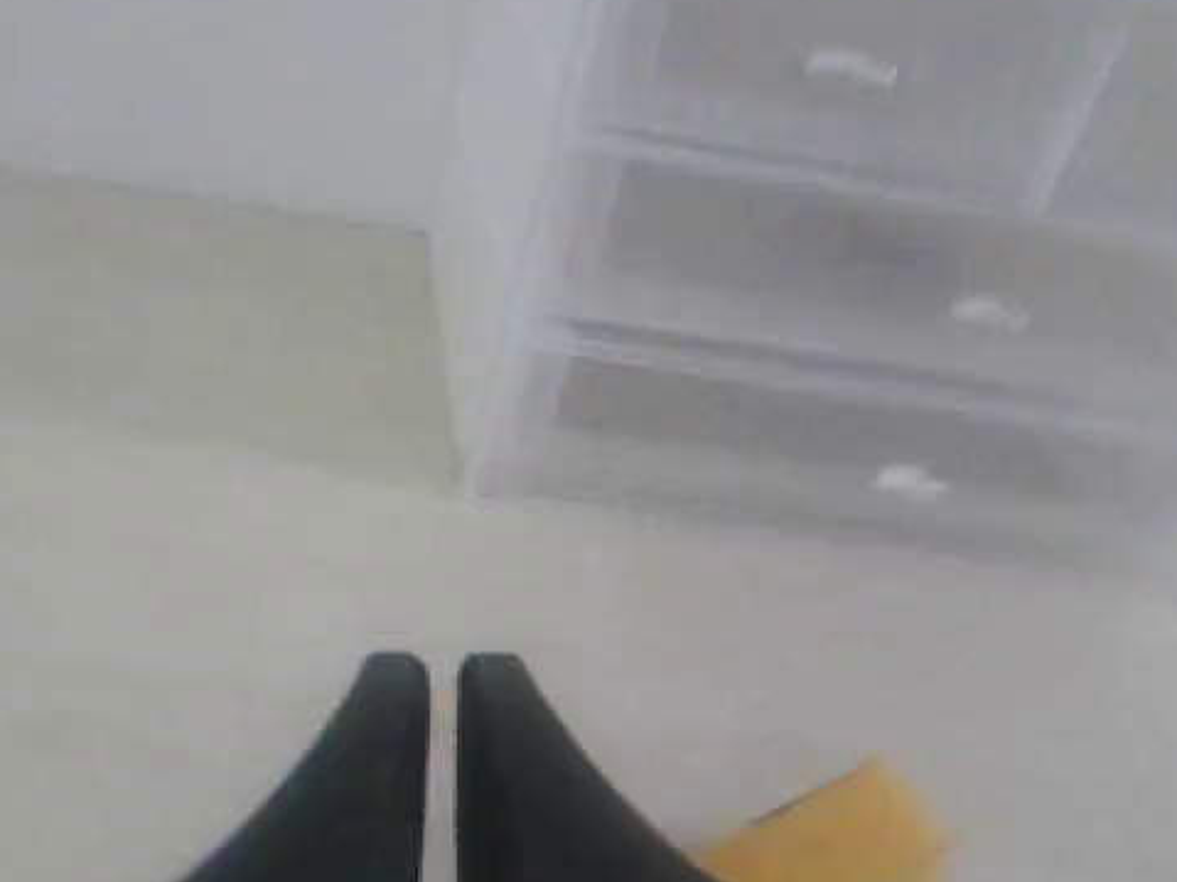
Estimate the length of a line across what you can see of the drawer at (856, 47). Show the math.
Actual size ≈ 16.8 cm
Opposite edges: (616, 1), (1084, 92)
Size in pixels = sqrt((1084 - 616)^2 + (92 - 1)^2) = 477 px
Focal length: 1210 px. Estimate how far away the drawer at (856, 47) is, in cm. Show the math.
Depth = focal length * actual size / size in pixels = 1210 * 16.8 / 477 = 42.6 cm
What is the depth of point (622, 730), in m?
0.393
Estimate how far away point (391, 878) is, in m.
0.074
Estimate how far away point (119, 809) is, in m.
0.327
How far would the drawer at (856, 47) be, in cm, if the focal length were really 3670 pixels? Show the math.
Depth = focal length * actual size / size in pixels = 3670 * 16.8 / 477 = 129.3 cm
